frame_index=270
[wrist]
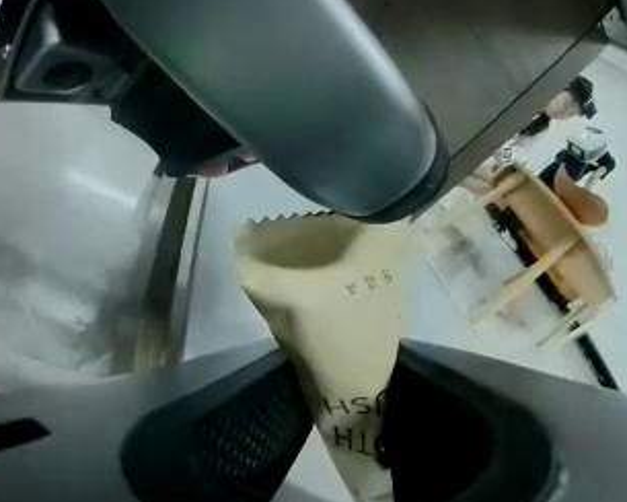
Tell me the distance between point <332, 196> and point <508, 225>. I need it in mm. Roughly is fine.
3468 millimeters
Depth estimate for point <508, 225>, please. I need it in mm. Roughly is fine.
2865 millimeters
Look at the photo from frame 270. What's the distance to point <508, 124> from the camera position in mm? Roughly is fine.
466 millimeters
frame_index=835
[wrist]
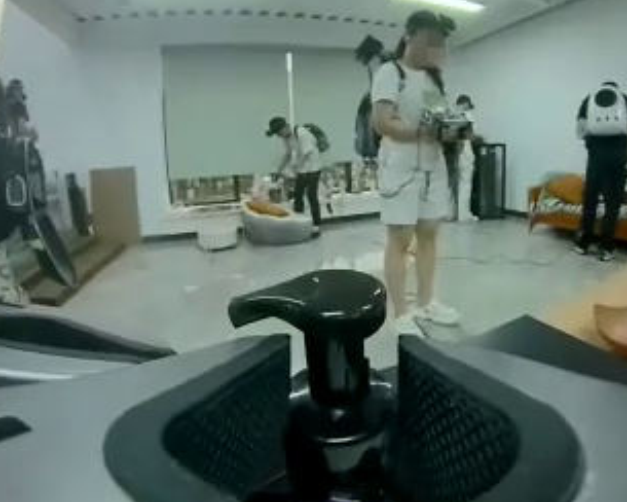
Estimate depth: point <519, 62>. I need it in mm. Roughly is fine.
2942 millimeters
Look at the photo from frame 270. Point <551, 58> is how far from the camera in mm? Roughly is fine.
366 millimeters
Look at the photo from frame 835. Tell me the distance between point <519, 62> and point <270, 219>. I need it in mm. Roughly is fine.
3660 millimeters
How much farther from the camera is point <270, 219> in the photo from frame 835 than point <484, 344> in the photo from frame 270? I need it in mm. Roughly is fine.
2380 millimeters
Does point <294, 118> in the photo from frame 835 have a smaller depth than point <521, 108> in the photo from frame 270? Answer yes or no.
No
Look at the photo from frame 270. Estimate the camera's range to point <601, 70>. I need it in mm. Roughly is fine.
2647 millimeters
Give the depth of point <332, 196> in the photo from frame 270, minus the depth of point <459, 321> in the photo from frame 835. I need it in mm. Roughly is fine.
-1628 millimeters
